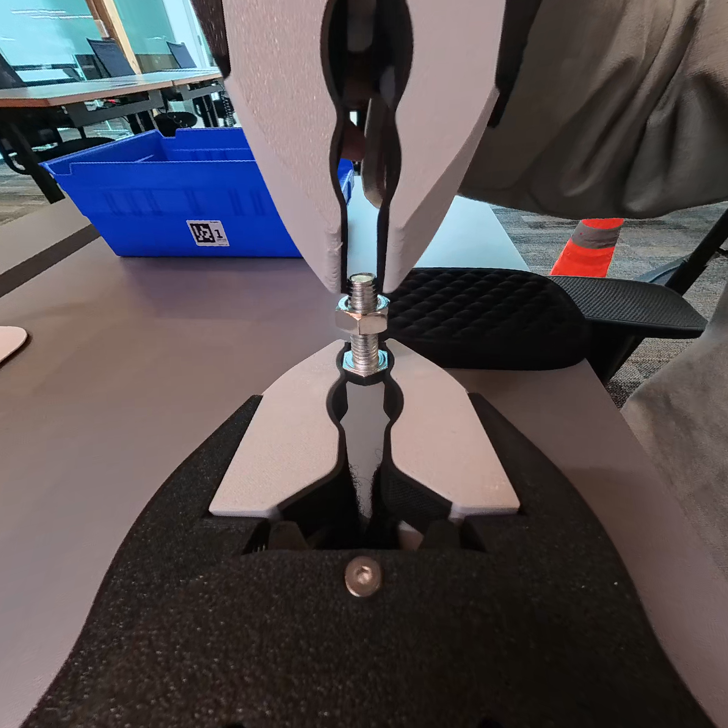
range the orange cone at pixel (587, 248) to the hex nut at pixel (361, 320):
48.9 inches.
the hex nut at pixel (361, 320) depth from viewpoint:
3.7 inches.
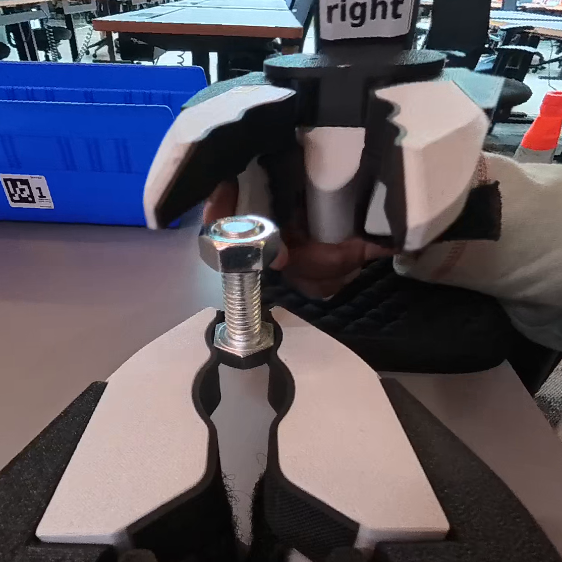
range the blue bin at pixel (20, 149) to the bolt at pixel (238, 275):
12.9 inches.
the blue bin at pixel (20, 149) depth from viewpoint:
13.0 inches.
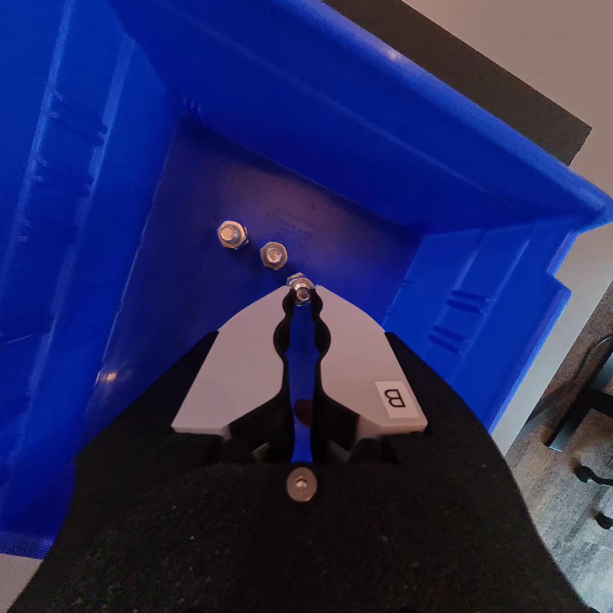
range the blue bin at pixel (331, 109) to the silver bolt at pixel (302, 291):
3.3 inches.
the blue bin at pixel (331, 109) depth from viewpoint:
4.2 inches.
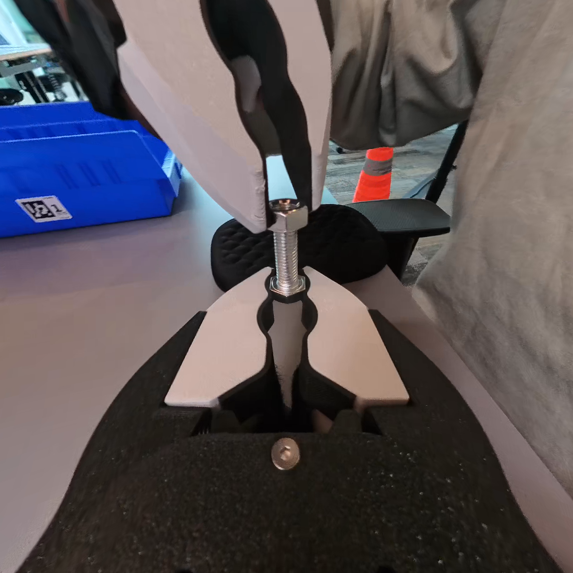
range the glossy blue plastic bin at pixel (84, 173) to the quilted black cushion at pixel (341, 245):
11.4 inches.
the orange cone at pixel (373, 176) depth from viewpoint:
42.0 inches.
